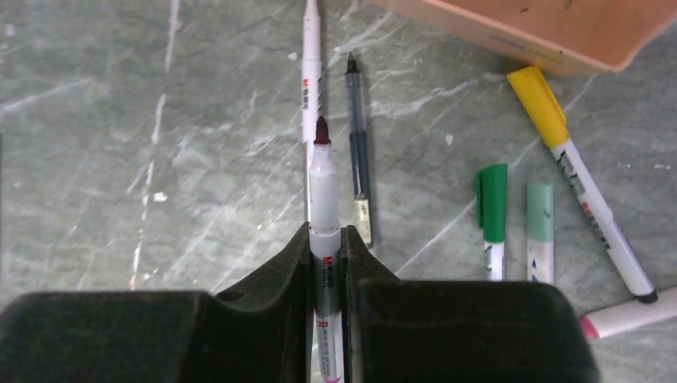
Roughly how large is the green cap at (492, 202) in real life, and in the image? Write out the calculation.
Physical size: about 4.0 cm
Edge pixels: (492, 166), (492, 242)
Size in the image = 242 - 166 = 76 px
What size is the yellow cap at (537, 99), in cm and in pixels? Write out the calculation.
Physical size: about 4.0 cm
Edge pixels: (520, 69), (563, 142)
Size in the image = sqrt((563 - 520)^2 + (142 - 69)^2) = 85 px
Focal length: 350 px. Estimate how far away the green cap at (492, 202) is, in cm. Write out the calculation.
Depth = focal length * physical size / size in the image = 350 * 4.0 / 76 = 18.4 cm
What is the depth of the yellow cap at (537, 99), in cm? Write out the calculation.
Depth = focal length * physical size / size in the image = 350 * 4.0 / 85 = 16.5 cm
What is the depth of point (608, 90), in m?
0.164
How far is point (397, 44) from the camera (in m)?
0.173
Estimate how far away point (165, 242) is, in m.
0.225
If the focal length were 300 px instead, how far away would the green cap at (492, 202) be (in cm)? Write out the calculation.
Depth = focal length * physical size / size in the image = 300 * 4.0 / 76 = 15.8 cm
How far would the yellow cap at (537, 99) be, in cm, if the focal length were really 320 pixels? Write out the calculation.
Depth = focal length * physical size / size in the image = 320 * 4.0 / 85 = 15.1 cm
